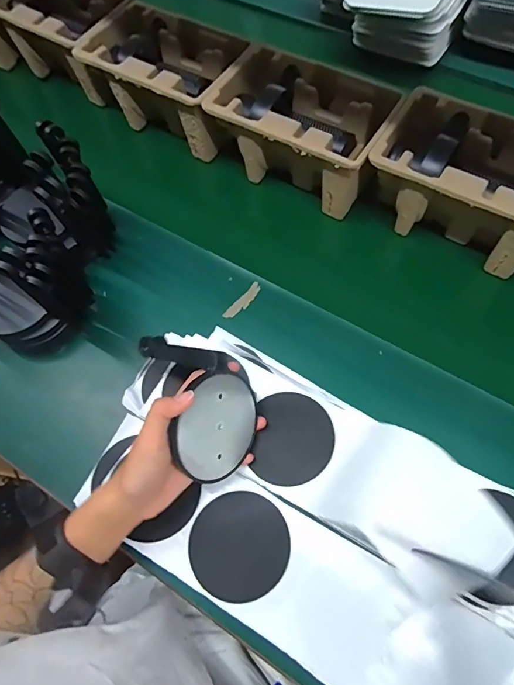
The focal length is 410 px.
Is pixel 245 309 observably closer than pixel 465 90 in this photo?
Yes

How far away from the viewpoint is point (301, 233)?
0.675 m

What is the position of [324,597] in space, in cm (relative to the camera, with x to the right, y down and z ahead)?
(6.2, 23.6, 37.2)

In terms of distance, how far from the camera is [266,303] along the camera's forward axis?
526 millimetres

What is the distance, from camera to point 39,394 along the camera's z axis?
19.81 inches

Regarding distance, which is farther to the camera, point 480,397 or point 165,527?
point 480,397

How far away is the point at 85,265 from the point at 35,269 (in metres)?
0.153

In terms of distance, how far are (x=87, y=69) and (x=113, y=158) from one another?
125 millimetres

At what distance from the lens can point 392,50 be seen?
0.707 metres

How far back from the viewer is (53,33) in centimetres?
62.9

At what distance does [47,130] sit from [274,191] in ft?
1.019

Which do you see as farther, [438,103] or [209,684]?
[438,103]

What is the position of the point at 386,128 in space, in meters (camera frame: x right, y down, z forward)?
(0.156, -0.256, 0.503)

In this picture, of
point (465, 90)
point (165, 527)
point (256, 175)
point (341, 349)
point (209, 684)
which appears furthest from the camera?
point (465, 90)

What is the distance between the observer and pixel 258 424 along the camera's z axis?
0.410m

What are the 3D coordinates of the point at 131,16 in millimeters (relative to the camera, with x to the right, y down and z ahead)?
(-186, -486, 643)

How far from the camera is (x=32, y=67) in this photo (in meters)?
0.731

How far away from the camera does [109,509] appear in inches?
12.92

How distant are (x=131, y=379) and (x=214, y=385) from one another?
170mm

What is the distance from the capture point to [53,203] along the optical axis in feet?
1.490

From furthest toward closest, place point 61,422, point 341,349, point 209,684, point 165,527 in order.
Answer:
point 341,349
point 61,422
point 165,527
point 209,684

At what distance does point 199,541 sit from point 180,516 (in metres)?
0.030

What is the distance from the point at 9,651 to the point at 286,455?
256 millimetres
